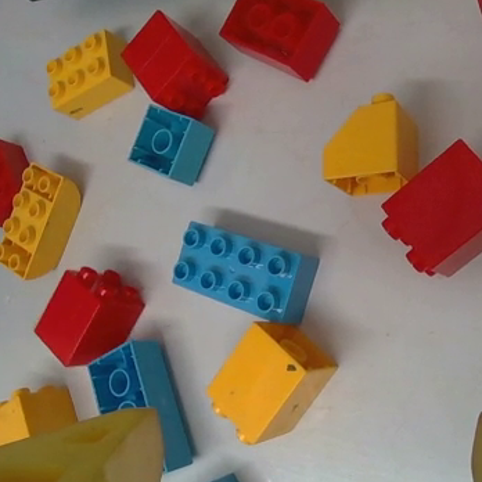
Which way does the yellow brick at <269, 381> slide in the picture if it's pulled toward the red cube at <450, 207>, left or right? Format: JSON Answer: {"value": "right"}
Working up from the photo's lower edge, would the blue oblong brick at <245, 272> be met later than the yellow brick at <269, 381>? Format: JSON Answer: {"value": "yes"}
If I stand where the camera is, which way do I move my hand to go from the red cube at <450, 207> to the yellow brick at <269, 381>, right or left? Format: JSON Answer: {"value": "left"}
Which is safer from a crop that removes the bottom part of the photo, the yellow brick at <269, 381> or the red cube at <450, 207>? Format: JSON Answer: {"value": "the red cube"}
